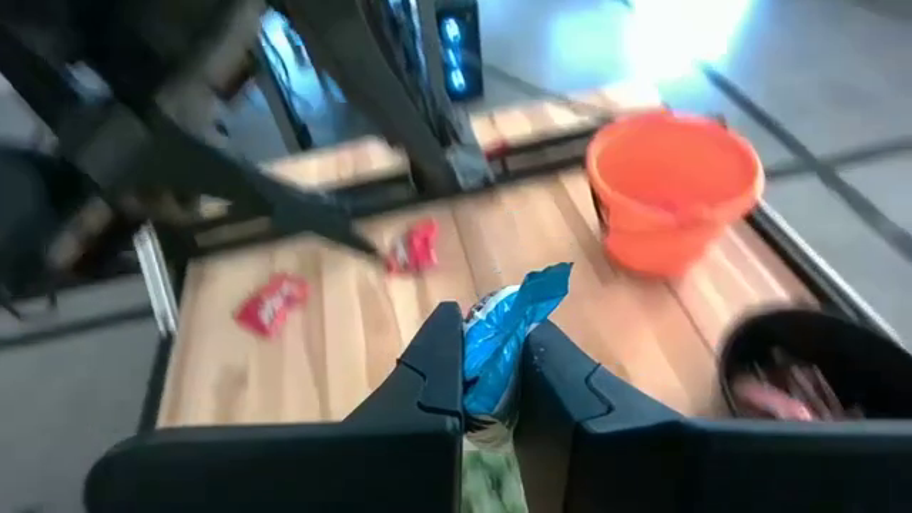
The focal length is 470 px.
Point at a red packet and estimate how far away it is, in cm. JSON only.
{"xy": [261, 315], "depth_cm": 55.9}
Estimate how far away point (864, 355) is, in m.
0.361
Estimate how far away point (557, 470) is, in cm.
6.5
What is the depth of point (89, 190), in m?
0.142
